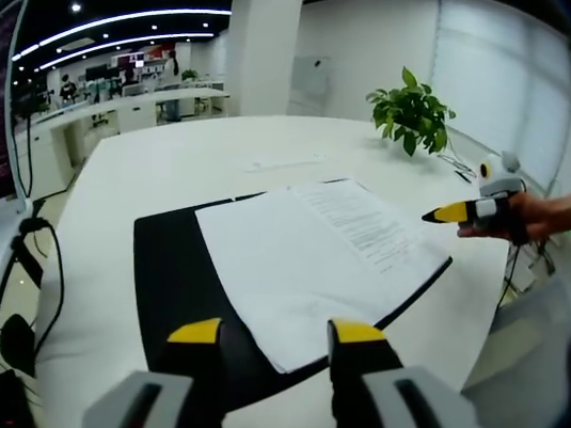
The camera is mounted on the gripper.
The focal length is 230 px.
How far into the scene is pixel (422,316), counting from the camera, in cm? Approximately 24.2 cm.
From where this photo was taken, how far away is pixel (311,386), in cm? Approximately 16.8 cm.
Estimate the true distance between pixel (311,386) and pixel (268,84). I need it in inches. Approximately 122.1 in.
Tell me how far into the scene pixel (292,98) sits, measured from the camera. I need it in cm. Approximately 365.4 cm.
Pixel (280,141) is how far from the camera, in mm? Approximately 747 mm.
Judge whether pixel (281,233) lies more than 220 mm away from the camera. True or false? True.
